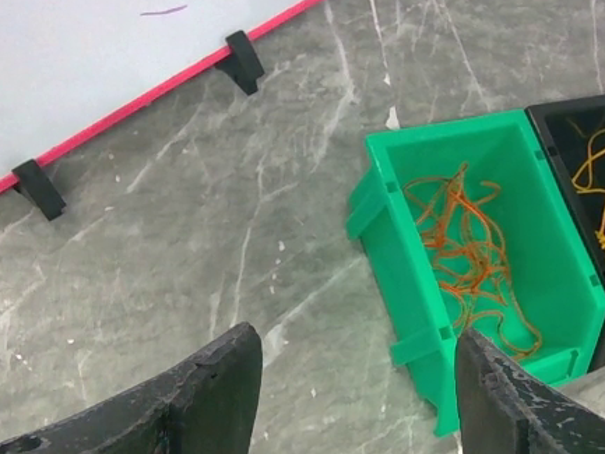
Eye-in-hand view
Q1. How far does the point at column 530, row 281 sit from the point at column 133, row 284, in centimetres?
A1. 26.2 centimetres

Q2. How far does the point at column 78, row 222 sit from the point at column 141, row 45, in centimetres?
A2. 11.3 centimetres

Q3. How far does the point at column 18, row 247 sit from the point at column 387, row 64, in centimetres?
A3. 29.1 centimetres

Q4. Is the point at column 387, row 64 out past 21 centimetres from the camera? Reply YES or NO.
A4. YES

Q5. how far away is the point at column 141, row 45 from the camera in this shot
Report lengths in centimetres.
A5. 37.9 centimetres

